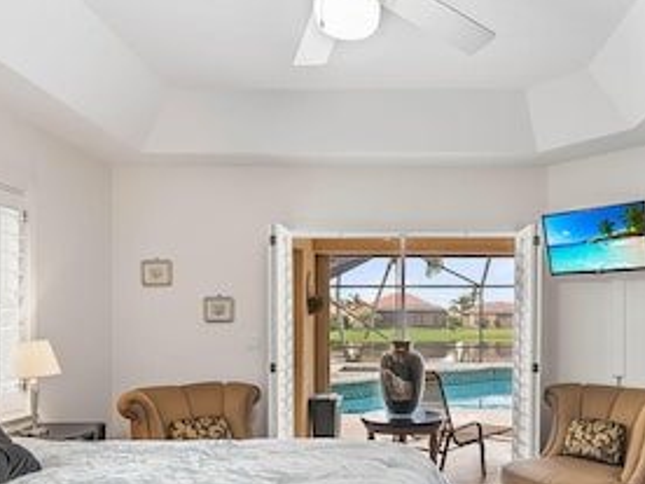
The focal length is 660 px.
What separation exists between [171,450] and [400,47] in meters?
2.53

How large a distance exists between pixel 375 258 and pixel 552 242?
7.02ft

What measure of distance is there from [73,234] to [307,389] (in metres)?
2.67

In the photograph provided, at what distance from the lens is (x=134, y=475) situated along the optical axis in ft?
7.01

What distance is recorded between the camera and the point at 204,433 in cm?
457

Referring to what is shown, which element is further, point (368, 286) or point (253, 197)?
point (368, 286)

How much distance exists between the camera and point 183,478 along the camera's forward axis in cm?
209

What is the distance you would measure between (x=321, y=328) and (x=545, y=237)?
111 inches

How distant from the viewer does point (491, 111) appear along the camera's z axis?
180 inches

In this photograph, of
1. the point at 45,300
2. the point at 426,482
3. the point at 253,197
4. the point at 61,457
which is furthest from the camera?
the point at 253,197

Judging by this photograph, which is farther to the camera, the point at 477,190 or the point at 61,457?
the point at 477,190

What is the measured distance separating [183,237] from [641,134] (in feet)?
11.0

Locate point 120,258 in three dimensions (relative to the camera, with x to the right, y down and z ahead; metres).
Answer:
(-1.49, 0.16, 5.34)

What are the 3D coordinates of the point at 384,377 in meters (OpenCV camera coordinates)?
(0.50, 1.07, 5.08)

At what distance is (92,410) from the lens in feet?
16.1

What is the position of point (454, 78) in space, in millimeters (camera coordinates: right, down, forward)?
(870, -1027, 4328)

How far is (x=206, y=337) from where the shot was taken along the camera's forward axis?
5225mm

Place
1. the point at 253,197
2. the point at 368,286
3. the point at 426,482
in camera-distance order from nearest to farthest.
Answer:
the point at 426,482 < the point at 253,197 < the point at 368,286

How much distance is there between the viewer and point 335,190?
5.21 m

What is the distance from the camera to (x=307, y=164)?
5203mm

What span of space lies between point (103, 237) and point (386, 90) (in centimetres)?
236

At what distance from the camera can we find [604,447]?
3735 mm

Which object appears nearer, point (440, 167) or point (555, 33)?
point (555, 33)
